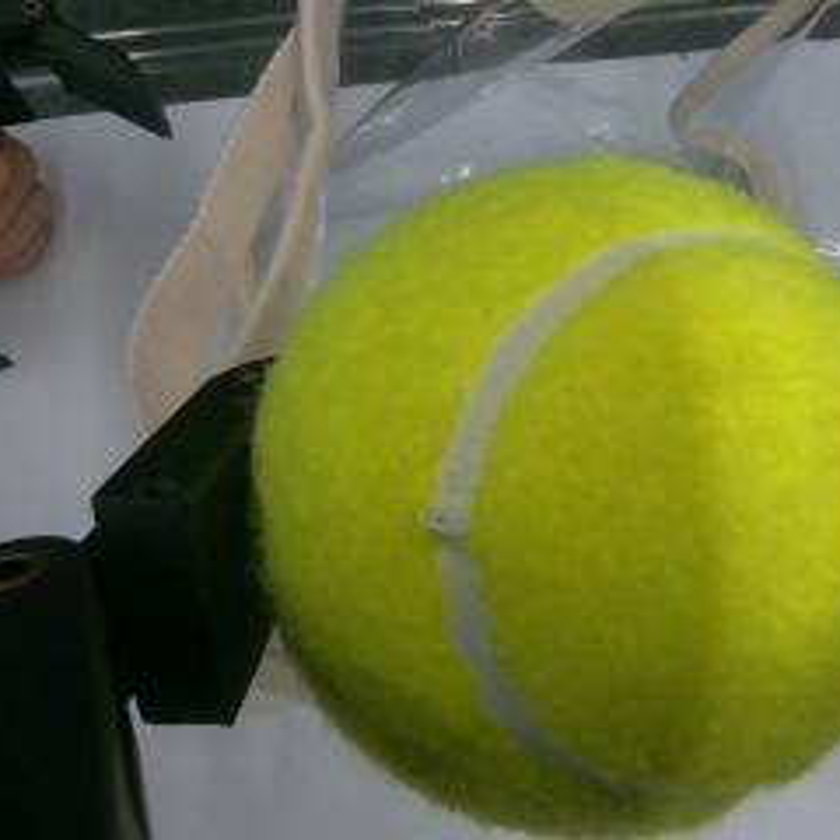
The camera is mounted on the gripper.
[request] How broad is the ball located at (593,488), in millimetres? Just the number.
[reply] 64
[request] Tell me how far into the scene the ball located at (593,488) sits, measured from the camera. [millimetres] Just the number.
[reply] 60
